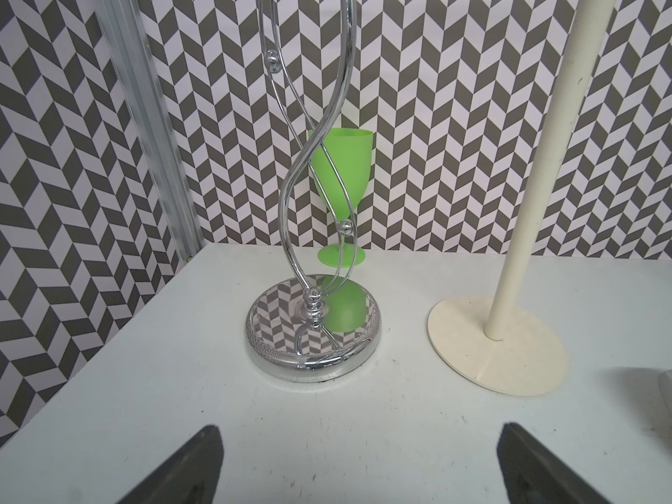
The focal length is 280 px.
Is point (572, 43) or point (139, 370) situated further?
point (139, 370)

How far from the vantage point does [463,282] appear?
421 millimetres

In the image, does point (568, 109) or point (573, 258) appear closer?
point (568, 109)

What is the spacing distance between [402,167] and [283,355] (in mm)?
331

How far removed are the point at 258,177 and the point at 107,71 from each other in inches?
8.80

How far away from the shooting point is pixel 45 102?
32.6cm

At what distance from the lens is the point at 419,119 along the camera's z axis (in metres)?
0.428

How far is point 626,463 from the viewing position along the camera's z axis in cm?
20.6

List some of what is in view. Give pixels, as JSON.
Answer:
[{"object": "chrome wire stand", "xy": [312, 332]}]

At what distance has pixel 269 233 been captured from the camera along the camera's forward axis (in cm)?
53.8

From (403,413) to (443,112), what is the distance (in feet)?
1.255

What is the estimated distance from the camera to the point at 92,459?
0.219m

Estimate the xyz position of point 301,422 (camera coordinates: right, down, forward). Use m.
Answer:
(-0.030, 0.140, 0.240)

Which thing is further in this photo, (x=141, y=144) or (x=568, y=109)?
(x=141, y=144)

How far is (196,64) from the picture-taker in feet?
1.398

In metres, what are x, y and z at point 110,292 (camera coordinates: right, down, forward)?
(-0.322, 0.056, 0.408)

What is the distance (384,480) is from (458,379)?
123 millimetres

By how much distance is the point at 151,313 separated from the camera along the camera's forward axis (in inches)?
13.80
